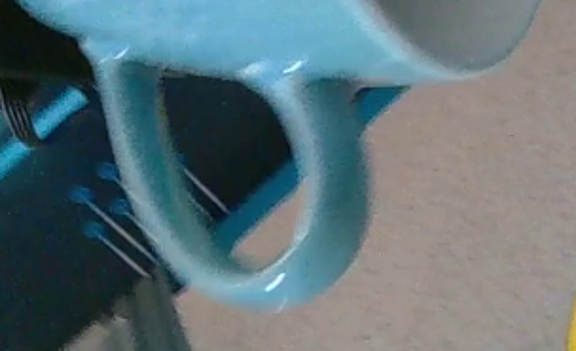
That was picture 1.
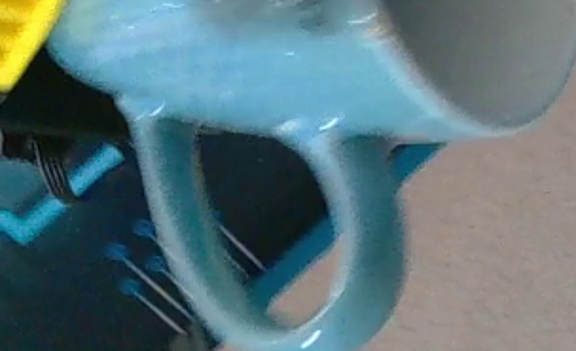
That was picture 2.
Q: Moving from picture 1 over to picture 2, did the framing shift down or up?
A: up
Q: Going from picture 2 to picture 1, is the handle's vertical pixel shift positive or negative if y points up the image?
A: positive
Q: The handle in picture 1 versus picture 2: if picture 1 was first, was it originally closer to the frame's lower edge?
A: no
